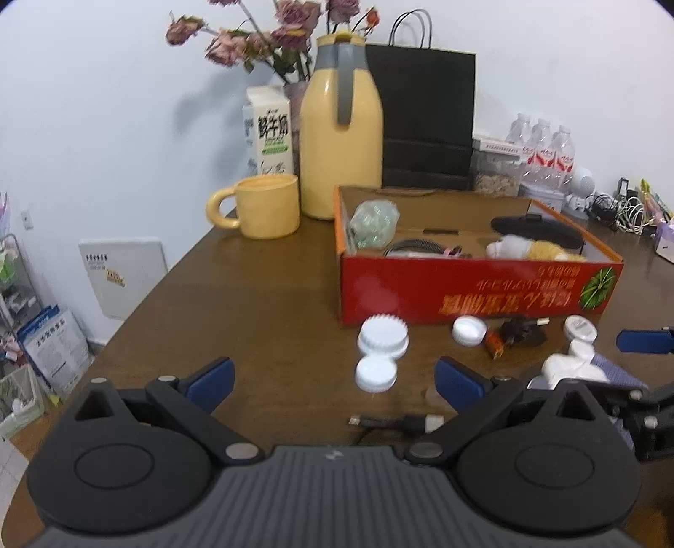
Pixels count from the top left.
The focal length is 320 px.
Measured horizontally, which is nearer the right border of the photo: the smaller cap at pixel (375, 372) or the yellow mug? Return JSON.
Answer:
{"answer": "the smaller cap"}
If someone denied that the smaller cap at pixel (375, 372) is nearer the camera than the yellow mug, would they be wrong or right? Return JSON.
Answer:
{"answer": "wrong"}
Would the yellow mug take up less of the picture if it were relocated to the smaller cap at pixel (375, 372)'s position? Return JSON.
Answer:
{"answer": "no"}
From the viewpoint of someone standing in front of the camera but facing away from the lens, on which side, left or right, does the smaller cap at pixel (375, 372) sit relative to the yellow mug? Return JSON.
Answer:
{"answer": "right"}
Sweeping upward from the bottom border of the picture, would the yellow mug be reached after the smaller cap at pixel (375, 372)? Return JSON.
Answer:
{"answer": "yes"}
